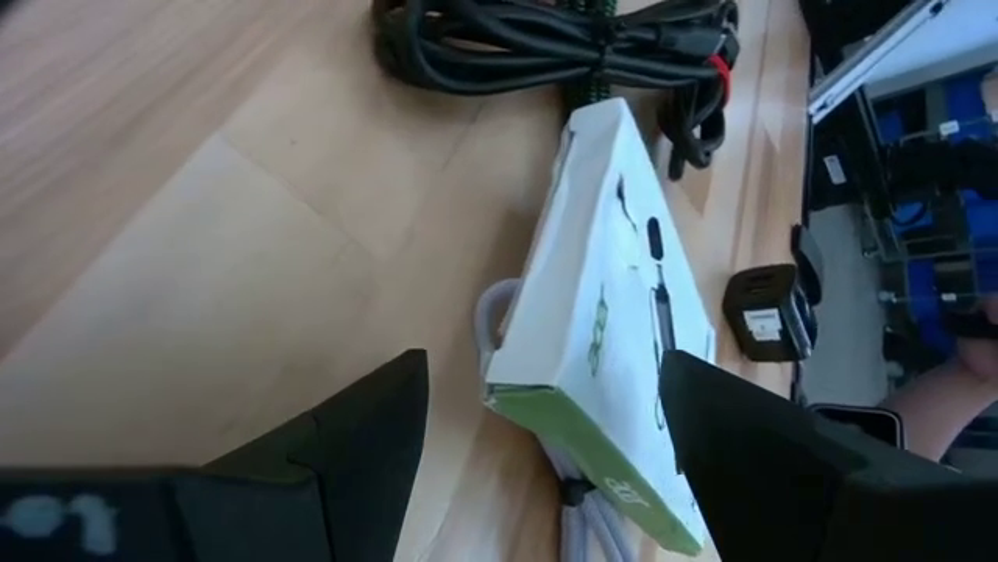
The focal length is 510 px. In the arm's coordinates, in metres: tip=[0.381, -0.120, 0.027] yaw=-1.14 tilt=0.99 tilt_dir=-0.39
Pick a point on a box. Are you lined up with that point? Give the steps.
Box: pixel (573, 366)
Spot straight below the gripper: (548, 374)
Gap right in the picture ≈ -0.011 m, after correcting for the viewing angle (in raw pixels, the point is right of the landing spot)
Gap up in the picture ≈ 0.000 m
Picture right, in the arm's axes = (cos(yaw), sin(yaw)) = (cos(-1.14), sin(-1.14)) = (0.418, -0.909)
Picture up, in the arm's axes = (-sin(yaw), cos(yaw)) = (0.909, 0.418)
Move = gap right × picture right + gap up × picture up = -0.011 × (0.418, -0.909) + 0.000 × (0.909, 0.418) = (-0.005, 0.010) m
New position = tip + move = (0.381, -0.120) + (-0.005, 0.010) = (0.376, -0.110) m
Length of the move = √((-0.005)² + 0.010²) = 0.011 m
Lined up (within 0.02 m)? 0.011 < 0.02, so yes
